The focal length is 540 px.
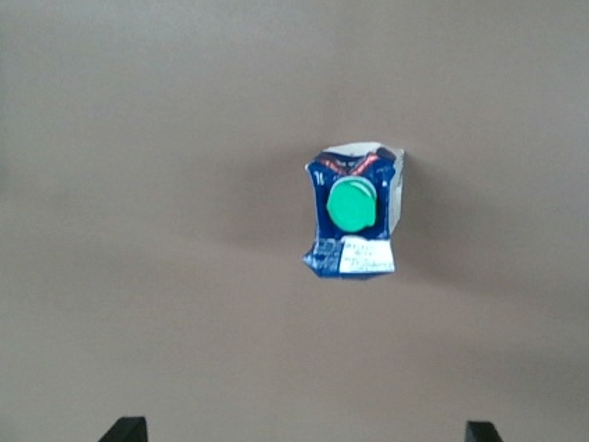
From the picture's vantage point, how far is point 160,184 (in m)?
0.581

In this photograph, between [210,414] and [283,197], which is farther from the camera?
[210,414]

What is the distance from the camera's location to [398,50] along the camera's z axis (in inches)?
19.99

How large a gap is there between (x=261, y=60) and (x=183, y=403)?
1.285 feet

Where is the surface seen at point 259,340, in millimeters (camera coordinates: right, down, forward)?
(-37, 132, 596)

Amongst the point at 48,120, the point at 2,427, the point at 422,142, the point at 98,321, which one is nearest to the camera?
the point at 422,142

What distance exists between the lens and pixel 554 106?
1.606 ft

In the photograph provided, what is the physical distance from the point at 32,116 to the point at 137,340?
0.265 m

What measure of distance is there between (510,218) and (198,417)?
1.361 feet

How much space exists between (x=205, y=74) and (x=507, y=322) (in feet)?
1.304

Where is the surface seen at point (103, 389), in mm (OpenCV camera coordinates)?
(-222, 198, 647)

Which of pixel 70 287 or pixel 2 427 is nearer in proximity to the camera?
pixel 70 287

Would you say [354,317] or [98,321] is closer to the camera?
[354,317]

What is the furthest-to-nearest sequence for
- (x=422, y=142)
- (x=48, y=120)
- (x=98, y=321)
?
(x=98, y=321) → (x=48, y=120) → (x=422, y=142)

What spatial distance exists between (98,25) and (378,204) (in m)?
0.374

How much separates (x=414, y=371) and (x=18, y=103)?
0.504 m

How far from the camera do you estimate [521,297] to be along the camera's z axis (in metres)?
0.531

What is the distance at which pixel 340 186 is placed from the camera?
34.2 cm

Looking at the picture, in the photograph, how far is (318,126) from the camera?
21.14 inches

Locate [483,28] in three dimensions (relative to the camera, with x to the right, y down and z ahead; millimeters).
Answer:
(176, -179, 489)

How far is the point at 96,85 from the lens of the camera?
0.572 metres

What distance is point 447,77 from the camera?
0.504 meters

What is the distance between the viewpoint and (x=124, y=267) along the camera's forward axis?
0.609m
